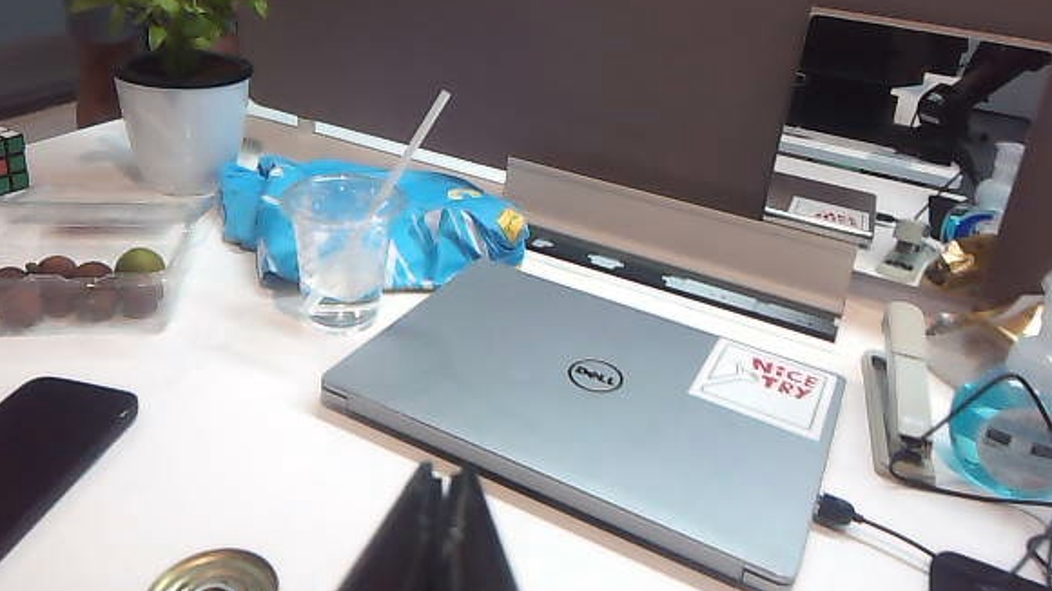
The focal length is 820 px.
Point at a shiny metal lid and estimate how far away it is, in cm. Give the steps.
Location: (209, 586)
Endpoints: (153, 582), (278, 582)
Apparent size = 278 − 153 = 125 px
Physical size ≈ 5.2 cm
Distance from the camera = focal length × physical size ÷ apparent size = 820 × 5.2 ÷ 125 = 34.1 cm
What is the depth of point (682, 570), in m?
0.470
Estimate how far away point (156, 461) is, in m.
0.512
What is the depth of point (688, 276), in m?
0.818
